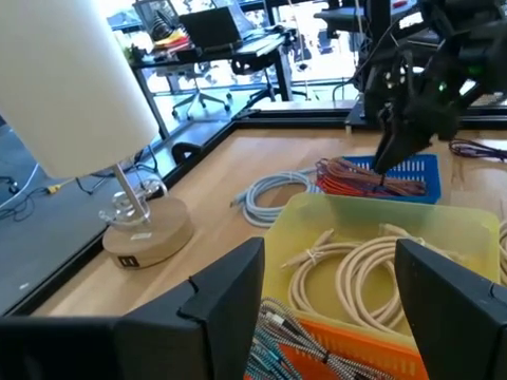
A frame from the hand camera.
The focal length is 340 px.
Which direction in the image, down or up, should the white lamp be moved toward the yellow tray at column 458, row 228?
down

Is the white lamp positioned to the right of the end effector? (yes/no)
no

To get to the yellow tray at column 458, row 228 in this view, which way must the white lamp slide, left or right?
right

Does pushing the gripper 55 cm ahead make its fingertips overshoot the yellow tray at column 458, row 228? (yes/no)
yes

